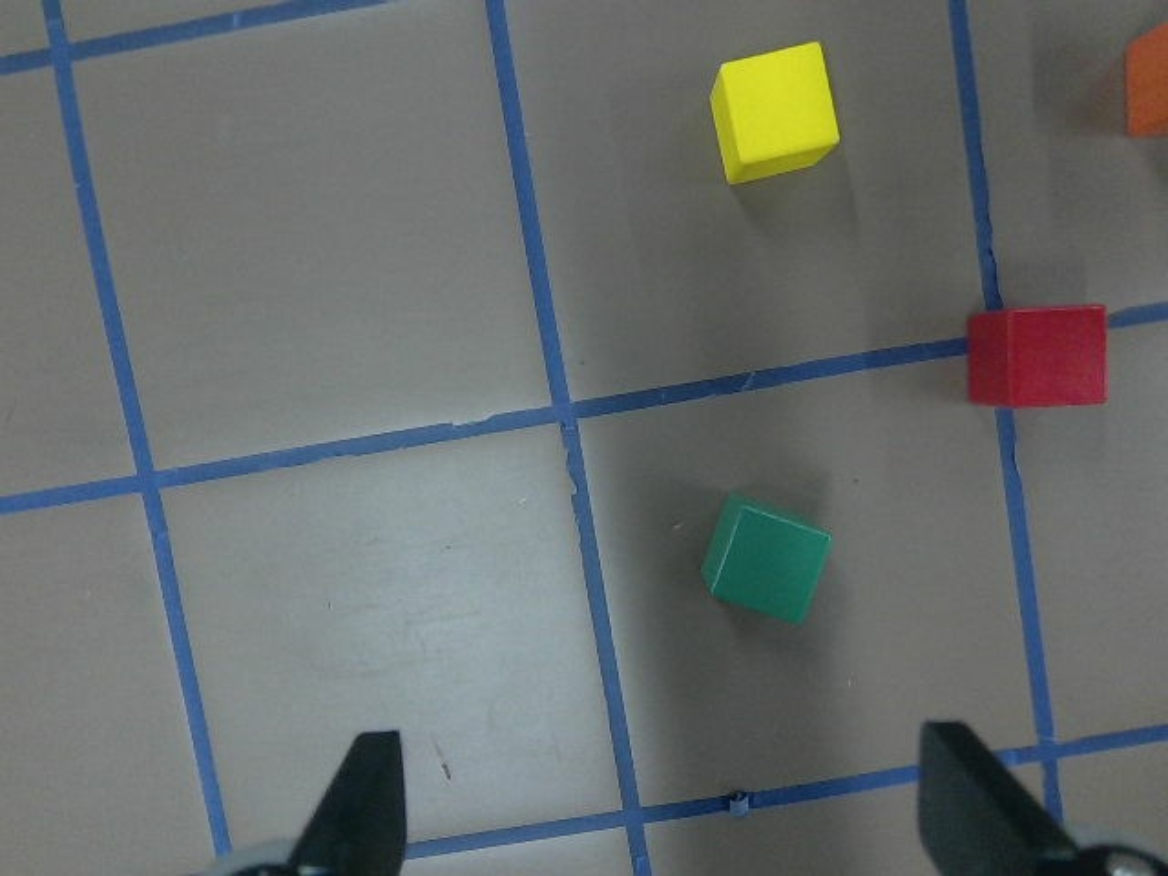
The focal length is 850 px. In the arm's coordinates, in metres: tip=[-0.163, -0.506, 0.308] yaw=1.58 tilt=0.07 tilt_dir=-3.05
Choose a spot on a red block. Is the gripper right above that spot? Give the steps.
Red block: pixel (1035, 356)
Going straight down, the gripper lands at: (619, 519)
Offset right in the image: about 0.207 m
Offset up in the image: about 0.084 m
Image right, in the arm's axes = (cos(yaw), sin(yaw)) = (cos(1.58), sin(1.58)) = (-0.009, 1.000)
Image up, in the arm's axes = (-sin(yaw), cos(yaw)) = (-1.000, -0.009)
Move = offset right * image right + offset up * image up = 0.207 * (-0.009, 1.000) + 0.084 * (-1.000, -0.009) = (-0.086, 0.206) m
New position = tip + move = (-0.163, -0.506) + (-0.086, 0.206) = (-0.249, -0.300) m
Distance to move = sqrt((-0.086)^2 + 0.206^2) = 0.223 m
Lined up (within 0.02 m)? 0.223 >= 0.02, so no
